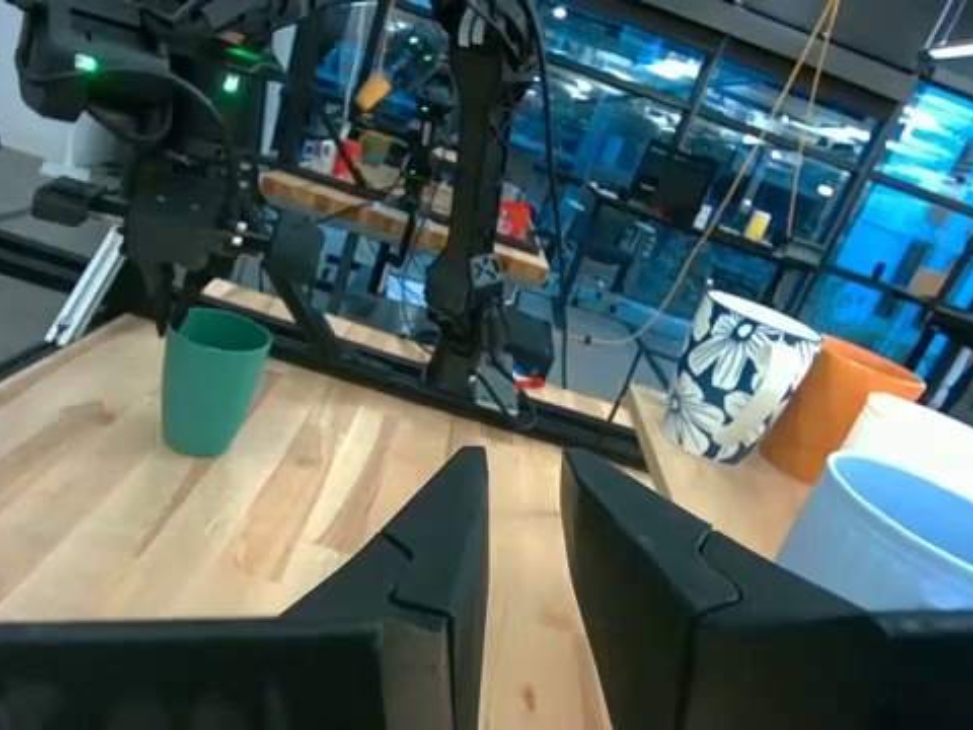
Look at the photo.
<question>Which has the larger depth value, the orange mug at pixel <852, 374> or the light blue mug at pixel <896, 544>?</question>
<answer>The orange mug is further away.</answer>
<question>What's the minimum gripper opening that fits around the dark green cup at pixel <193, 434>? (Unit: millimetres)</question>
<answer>Close to 65 mm.</answer>
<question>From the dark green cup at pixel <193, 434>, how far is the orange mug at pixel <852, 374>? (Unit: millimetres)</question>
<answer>I'd say 483 mm.</answer>
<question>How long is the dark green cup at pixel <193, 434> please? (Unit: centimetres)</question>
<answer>Around 11.6 cm long.</answer>
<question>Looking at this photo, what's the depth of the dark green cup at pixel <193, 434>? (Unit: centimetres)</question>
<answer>The camera is 50.6 cm from the dark green cup at pixel <193, 434>.</answer>
